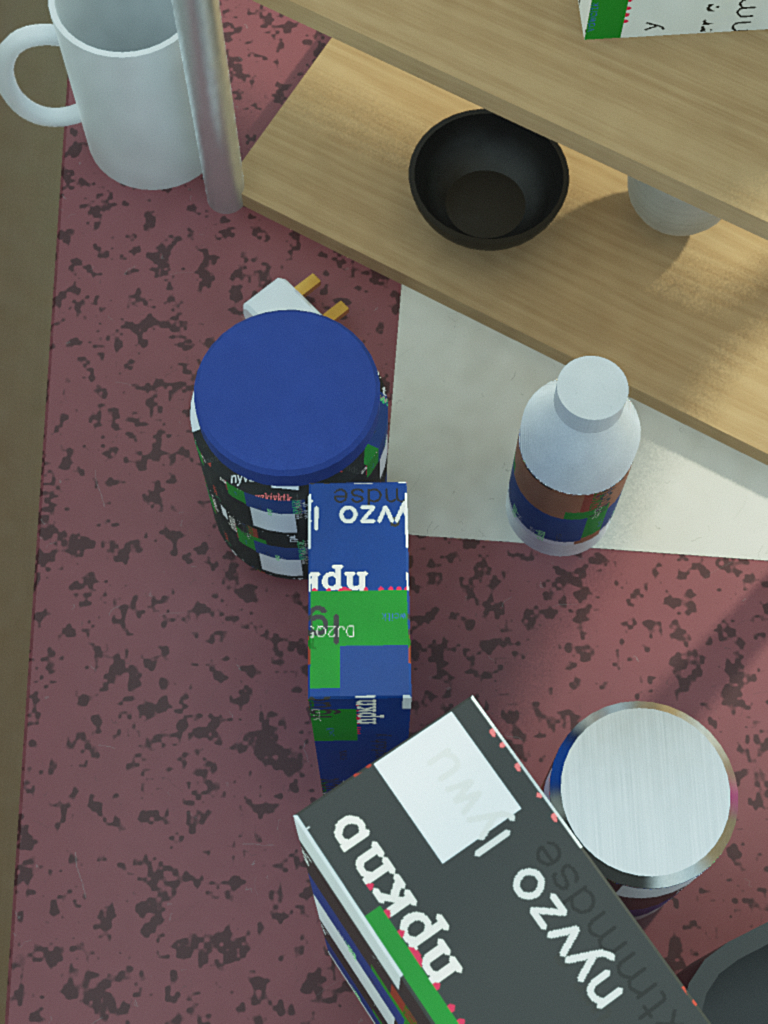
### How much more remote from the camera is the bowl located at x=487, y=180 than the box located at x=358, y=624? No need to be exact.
263 millimetres

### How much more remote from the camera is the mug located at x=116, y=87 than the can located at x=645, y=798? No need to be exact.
156 millimetres

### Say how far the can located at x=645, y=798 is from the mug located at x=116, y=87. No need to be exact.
425 millimetres

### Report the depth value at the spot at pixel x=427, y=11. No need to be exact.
649 millimetres

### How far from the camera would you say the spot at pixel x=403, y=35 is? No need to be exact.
644 millimetres

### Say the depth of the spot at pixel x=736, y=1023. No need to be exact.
667 millimetres

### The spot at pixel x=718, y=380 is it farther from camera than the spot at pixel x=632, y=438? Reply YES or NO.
YES

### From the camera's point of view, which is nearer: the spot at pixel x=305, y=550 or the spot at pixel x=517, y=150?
the spot at pixel x=305, y=550

